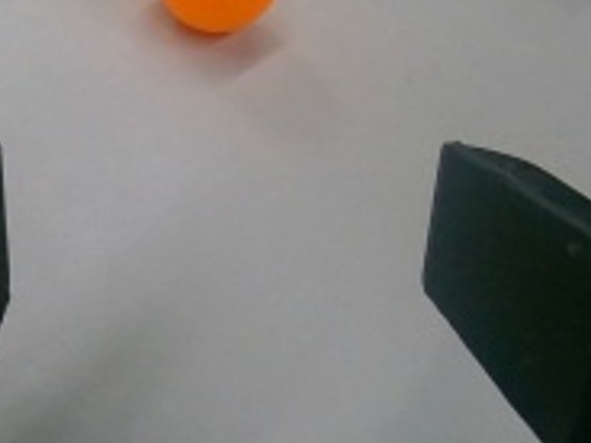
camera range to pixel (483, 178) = 101 mm
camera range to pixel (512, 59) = 281 mm
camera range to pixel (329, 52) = 245 mm
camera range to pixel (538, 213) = 91 mm
